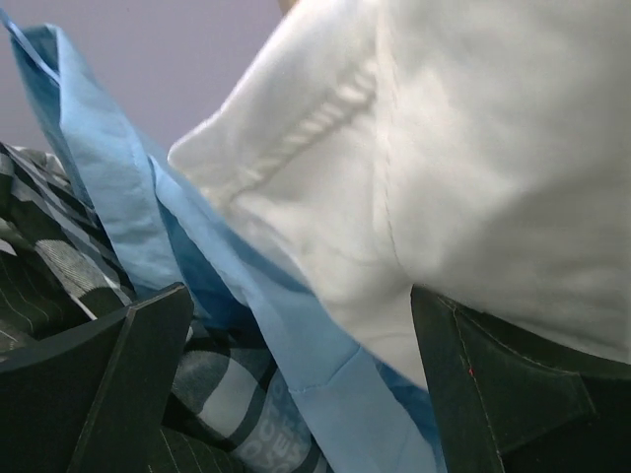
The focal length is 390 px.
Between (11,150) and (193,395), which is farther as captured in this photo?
(11,150)

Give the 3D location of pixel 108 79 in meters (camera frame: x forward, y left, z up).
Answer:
(0.484, 0.266, 0.206)

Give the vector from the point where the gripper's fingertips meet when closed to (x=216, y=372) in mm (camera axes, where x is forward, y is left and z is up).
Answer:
(59, 48, -53)

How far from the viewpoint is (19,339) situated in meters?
0.17

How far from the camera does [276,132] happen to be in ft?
0.40

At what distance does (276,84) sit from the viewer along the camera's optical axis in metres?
0.11

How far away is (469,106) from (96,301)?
0.19 meters

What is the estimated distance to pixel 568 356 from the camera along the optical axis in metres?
0.07

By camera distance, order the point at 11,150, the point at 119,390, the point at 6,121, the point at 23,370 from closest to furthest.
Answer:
the point at 23,370, the point at 119,390, the point at 11,150, the point at 6,121

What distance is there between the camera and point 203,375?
0.659 feet

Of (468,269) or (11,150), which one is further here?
(11,150)

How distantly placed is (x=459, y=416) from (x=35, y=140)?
23.08 inches

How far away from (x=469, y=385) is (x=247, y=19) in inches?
21.56

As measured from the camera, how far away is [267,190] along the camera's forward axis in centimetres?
13.8

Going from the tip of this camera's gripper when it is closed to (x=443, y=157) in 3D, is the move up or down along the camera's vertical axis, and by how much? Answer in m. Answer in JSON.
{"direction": "up", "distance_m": 0.040}

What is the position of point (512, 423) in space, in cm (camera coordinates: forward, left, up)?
(7.4, -3.7, -3.5)

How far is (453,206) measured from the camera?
0.10 metres

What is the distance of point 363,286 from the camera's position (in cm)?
13.4

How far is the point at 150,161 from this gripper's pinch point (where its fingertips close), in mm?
111

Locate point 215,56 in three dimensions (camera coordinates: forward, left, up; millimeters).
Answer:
(521, 141, 251)

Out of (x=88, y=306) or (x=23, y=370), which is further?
(x=88, y=306)

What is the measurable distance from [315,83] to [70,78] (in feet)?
0.56

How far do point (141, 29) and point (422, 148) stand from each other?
1.636ft

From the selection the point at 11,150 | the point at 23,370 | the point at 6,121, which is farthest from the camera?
the point at 6,121

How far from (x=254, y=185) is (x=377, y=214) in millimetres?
47

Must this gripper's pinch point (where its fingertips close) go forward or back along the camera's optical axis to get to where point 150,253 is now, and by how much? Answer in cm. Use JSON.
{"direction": "forward", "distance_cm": 6.1}

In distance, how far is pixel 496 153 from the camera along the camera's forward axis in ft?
0.29
